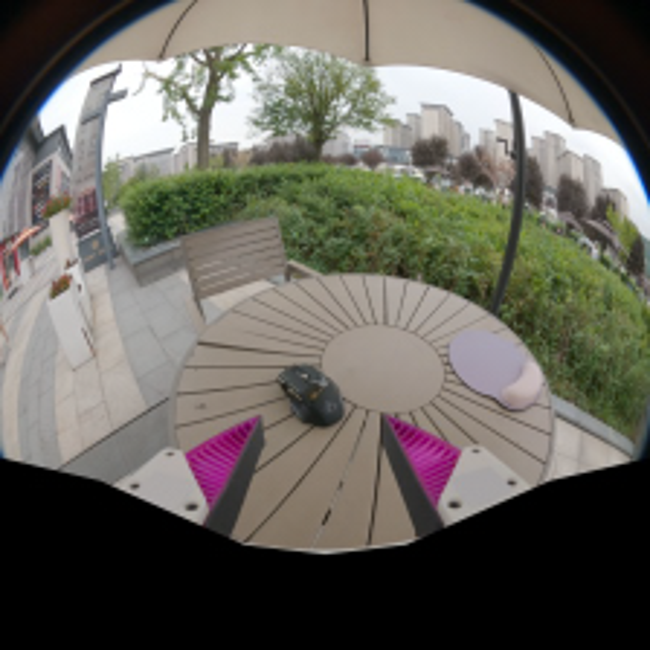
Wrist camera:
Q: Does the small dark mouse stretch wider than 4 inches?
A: No
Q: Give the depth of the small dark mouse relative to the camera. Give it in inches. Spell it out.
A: Fourteen inches
